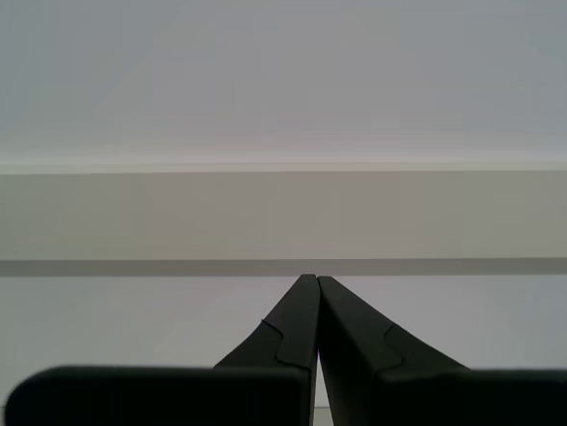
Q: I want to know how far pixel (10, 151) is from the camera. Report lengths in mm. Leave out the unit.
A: 400
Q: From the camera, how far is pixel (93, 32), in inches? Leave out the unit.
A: 14.2
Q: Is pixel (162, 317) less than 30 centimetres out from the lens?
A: No
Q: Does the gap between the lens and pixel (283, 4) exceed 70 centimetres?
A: No
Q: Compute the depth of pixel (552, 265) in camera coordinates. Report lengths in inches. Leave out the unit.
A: 15.7
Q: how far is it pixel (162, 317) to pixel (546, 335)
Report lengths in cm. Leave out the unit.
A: 42.9
